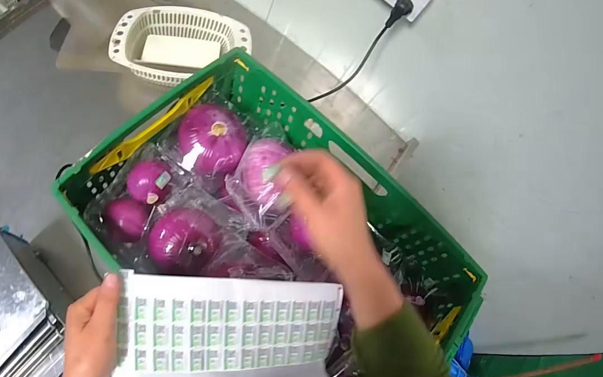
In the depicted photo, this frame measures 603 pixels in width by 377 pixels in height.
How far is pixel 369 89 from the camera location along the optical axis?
2.839 ft

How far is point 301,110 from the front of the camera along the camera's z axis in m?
0.576

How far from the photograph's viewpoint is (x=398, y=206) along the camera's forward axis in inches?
22.76

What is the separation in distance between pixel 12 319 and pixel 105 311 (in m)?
0.240

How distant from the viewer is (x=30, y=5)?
649mm

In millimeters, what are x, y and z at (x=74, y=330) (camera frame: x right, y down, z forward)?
(-217, 139, 257)

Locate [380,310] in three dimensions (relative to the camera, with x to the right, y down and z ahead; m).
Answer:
(0.086, 0.126, 0.337)

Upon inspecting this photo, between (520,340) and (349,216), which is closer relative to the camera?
(349,216)

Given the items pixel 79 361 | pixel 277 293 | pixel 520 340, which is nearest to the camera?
pixel 79 361

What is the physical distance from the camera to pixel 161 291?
0.329 meters

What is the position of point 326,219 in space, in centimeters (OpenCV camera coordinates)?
(2.5, 3.0, 33.4)

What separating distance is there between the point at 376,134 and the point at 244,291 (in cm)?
65.1

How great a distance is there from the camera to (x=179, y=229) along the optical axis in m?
0.467

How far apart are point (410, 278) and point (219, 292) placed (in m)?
0.369

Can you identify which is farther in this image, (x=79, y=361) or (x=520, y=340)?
(x=520, y=340)

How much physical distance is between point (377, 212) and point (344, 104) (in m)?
0.382

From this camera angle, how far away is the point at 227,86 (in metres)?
0.632

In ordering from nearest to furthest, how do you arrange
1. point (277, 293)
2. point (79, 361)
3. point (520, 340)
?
point (79, 361), point (277, 293), point (520, 340)

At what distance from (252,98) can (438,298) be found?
0.525 meters

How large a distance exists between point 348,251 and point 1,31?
105.5 cm

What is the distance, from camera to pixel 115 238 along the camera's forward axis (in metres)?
0.472

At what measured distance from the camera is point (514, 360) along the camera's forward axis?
1239mm
